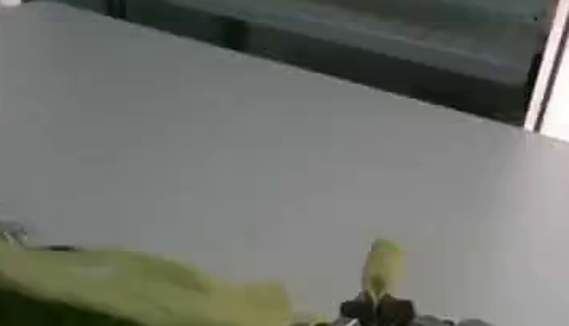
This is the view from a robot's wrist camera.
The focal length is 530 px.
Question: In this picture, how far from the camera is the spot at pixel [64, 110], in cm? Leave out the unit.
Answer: 56.2

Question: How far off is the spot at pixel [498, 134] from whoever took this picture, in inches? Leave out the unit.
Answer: 21.6

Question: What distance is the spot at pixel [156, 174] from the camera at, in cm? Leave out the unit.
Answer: 45.7

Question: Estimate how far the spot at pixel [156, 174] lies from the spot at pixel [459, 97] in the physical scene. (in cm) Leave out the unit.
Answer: 108.2

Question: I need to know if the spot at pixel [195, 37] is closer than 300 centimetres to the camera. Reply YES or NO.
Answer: YES

